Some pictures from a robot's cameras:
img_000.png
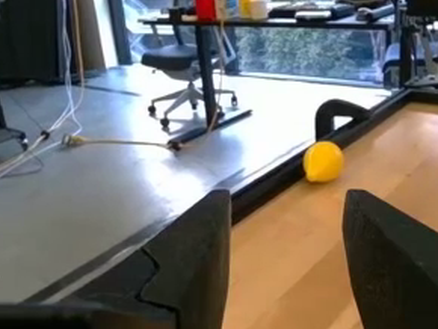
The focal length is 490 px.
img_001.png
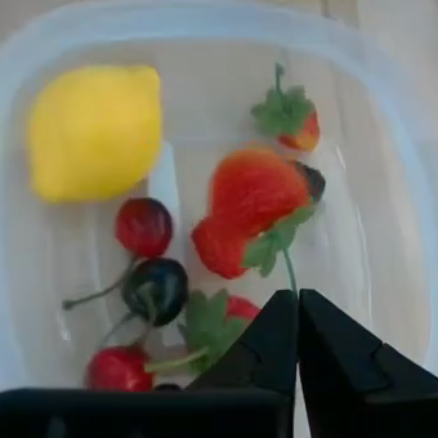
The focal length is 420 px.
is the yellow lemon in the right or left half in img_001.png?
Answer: left
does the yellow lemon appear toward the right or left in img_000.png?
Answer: right
